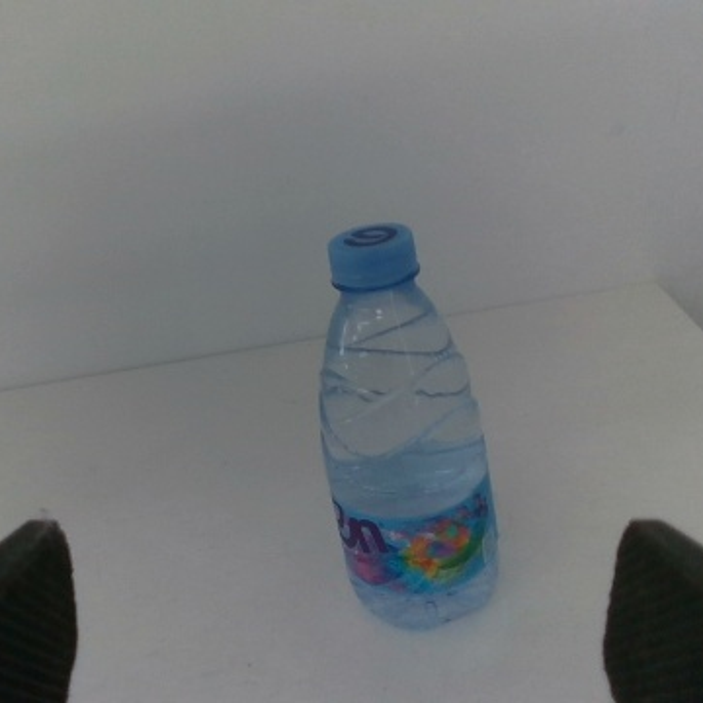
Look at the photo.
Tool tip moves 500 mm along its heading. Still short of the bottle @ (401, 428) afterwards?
no
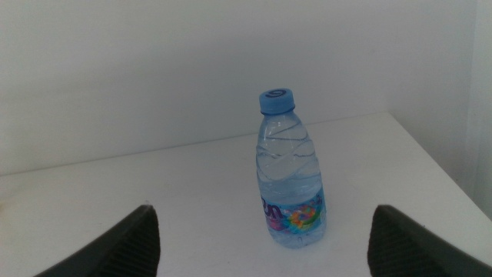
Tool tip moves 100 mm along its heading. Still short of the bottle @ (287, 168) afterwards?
yes
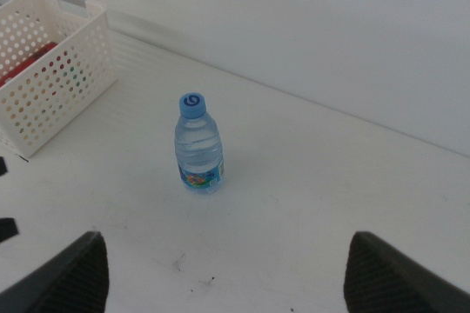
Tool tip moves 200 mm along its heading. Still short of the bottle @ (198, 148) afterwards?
yes
